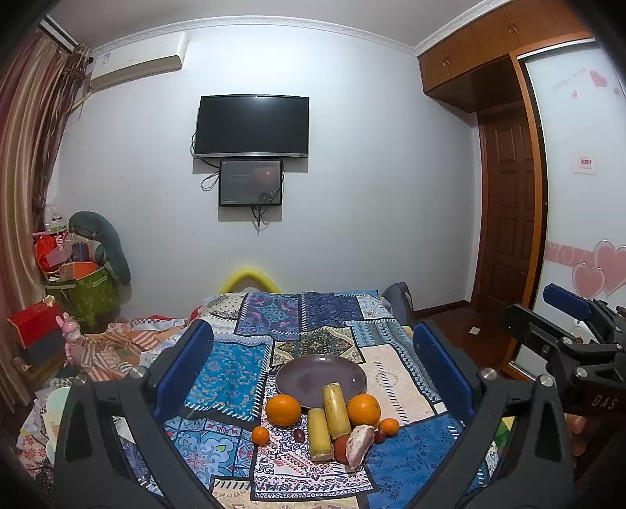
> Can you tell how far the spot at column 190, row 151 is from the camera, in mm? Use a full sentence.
The distance between the lens and the spot at column 190, row 151 is 1320 millimetres.
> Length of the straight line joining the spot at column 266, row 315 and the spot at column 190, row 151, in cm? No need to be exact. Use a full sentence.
From the spot at column 266, row 315 to the spot at column 190, row 151 it is 122 centimetres.
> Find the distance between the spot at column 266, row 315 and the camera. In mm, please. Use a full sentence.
The spot at column 266, row 315 appears at a camera distance of 756 millimetres.
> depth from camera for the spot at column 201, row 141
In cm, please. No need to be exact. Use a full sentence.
In camera coordinates, the spot at column 201, row 141 has a depth of 127 centimetres.
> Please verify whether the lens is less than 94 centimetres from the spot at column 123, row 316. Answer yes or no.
no
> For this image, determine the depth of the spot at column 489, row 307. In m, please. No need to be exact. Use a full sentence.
Looking through the camera, the spot at column 489, row 307 is about 1.84 metres away.
